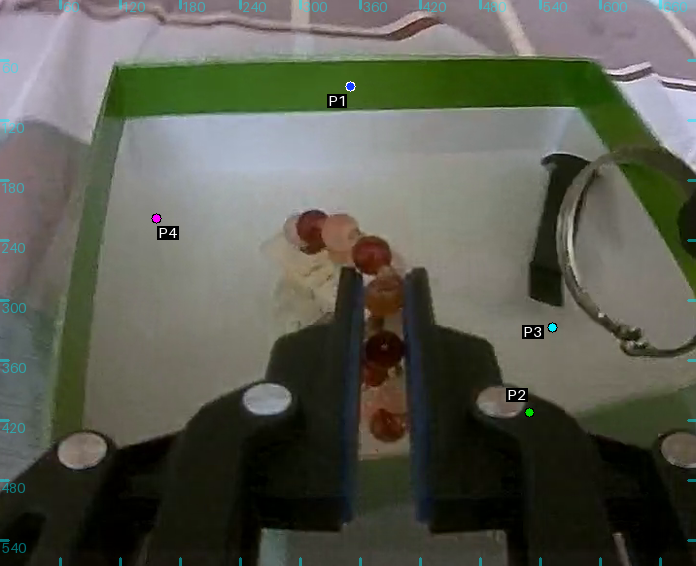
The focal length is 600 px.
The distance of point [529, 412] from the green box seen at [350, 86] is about 257mm.
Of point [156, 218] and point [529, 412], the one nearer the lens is point [529, 412].
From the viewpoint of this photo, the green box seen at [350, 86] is 303mm away.
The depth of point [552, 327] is 285mm.
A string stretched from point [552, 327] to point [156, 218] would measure 206mm.
